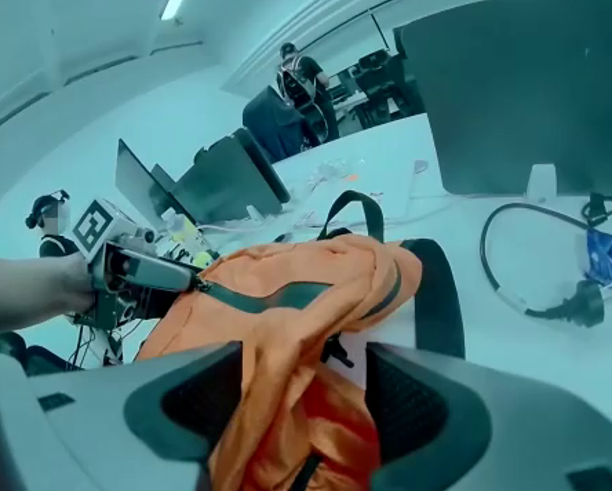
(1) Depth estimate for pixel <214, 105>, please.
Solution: I'd say 275.7 cm.
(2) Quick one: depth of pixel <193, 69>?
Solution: It's roughly 248.9 cm from the lens.
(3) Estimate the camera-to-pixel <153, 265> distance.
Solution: About 20.2 cm from the camera.
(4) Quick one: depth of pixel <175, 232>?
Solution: Somewhere near 54.7 cm.
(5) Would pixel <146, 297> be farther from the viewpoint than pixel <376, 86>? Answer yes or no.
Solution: No.
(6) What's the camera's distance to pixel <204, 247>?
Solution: Estimated at 58.3 cm.
